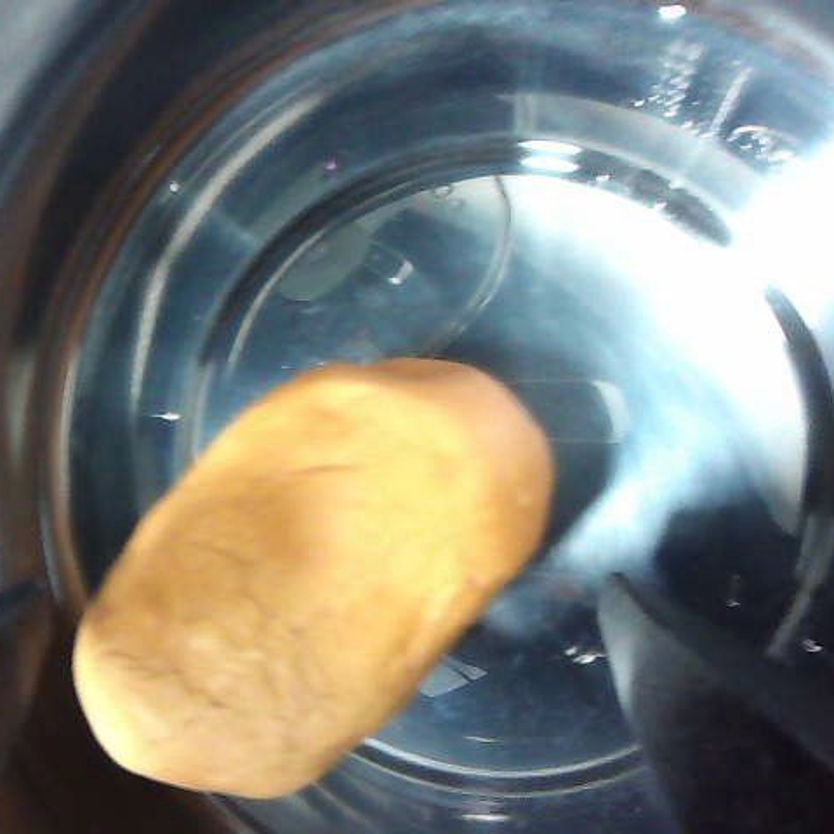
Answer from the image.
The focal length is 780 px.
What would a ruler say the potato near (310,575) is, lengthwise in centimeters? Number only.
7.8

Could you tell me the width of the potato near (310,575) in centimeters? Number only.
4.5

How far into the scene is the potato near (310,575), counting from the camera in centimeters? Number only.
10.8

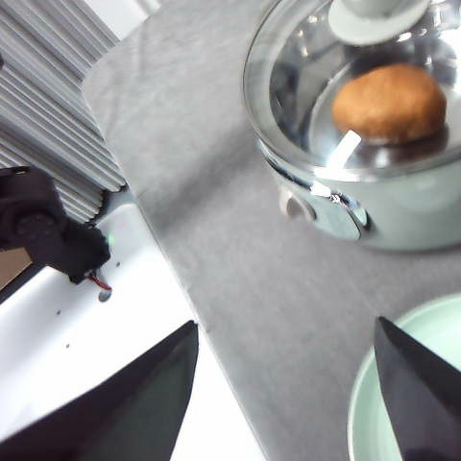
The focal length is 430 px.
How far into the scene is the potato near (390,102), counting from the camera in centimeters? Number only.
33.9

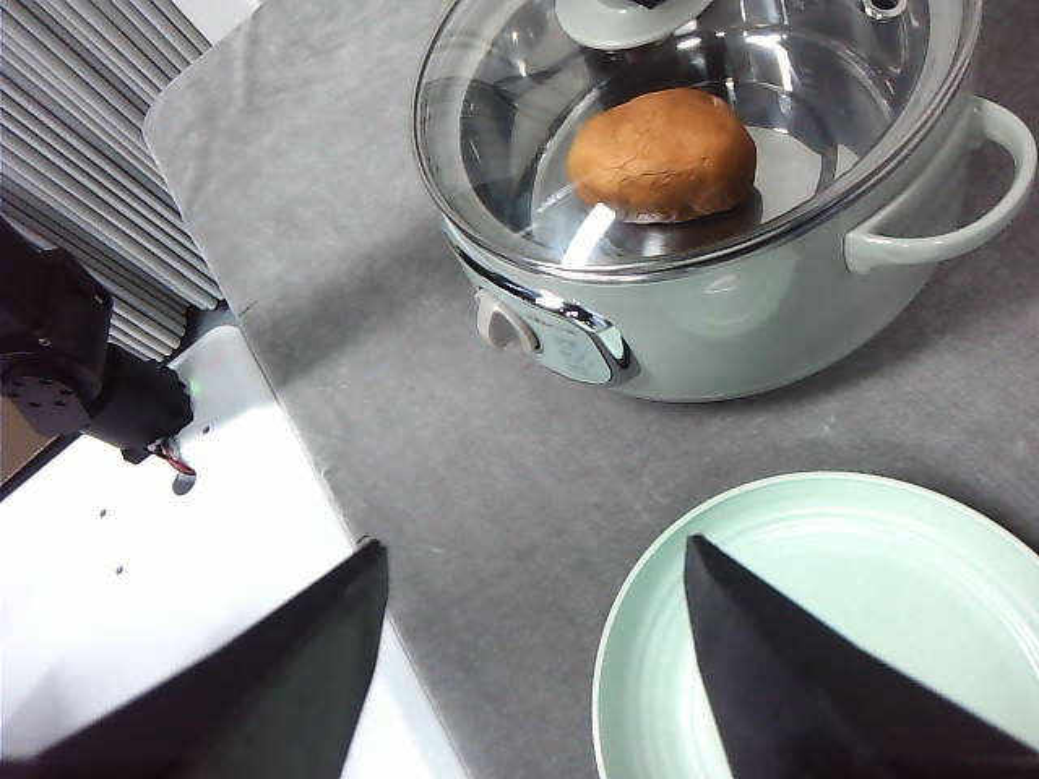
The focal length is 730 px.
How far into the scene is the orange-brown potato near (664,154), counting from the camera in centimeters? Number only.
34.2

